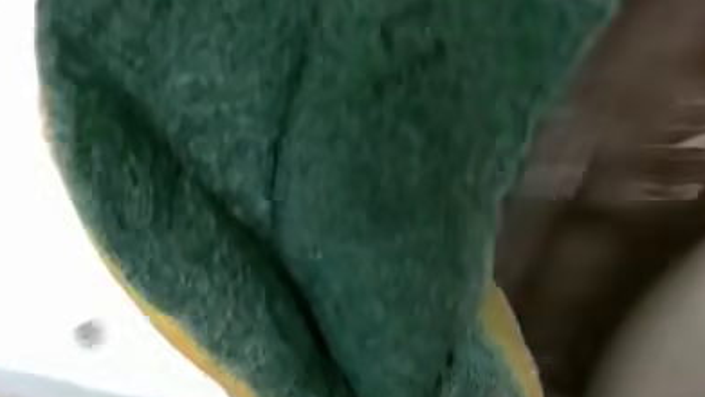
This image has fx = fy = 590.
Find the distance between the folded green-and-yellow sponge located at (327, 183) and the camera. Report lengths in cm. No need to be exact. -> 8
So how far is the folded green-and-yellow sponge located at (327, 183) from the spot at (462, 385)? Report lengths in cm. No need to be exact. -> 4
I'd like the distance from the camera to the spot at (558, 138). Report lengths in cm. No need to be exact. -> 20
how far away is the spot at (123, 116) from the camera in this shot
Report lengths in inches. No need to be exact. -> 3
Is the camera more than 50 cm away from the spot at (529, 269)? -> No.
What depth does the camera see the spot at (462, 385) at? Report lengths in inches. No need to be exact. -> 3
